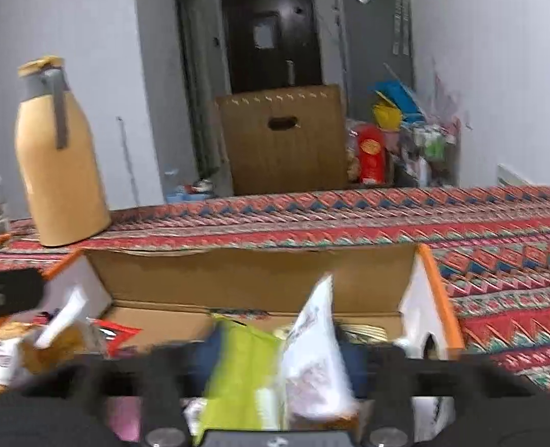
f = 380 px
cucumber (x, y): Cucumber not visible
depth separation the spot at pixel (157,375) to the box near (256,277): 24.7 centimetres
